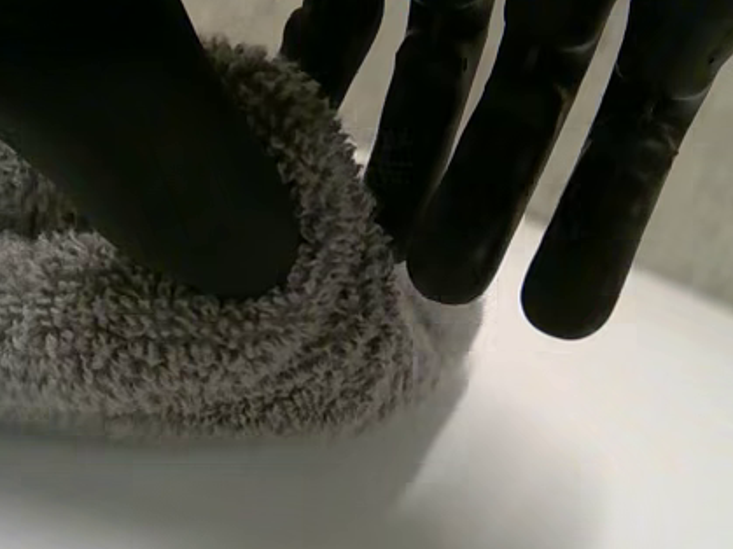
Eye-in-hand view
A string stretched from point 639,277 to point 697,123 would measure 0.134 m.
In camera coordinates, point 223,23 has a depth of 0.782 m.
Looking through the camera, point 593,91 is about 0.611 m away.
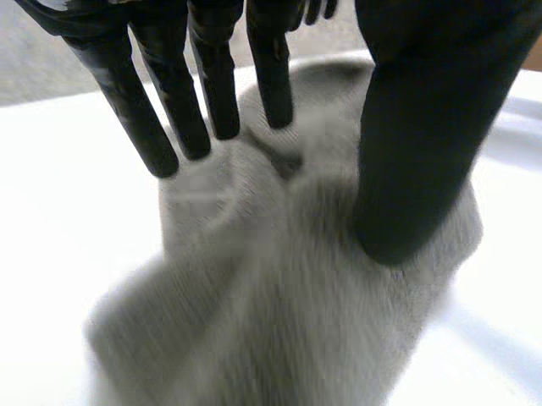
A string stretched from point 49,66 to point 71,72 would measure 0.037 m.
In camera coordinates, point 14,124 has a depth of 0.530 m.
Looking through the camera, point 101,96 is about 0.658 m away.
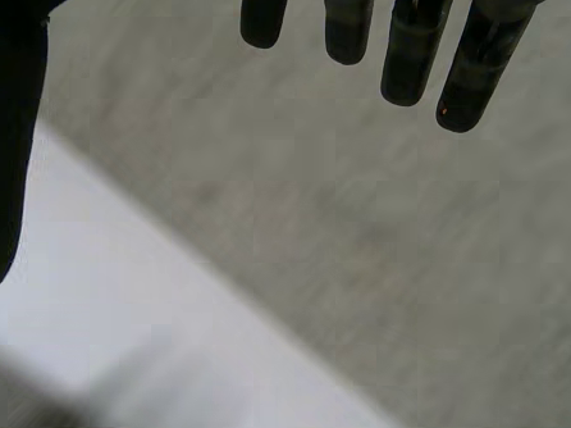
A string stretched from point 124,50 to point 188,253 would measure 0.256 m.
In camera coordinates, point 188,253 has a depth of 0.617 m.
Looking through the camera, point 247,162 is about 0.593 m away.
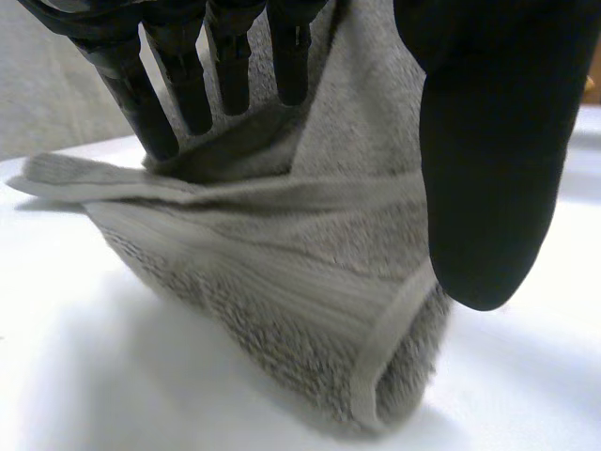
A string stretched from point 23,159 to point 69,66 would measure 0.175 m.
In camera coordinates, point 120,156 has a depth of 0.555 m.
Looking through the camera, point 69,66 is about 0.620 m away.
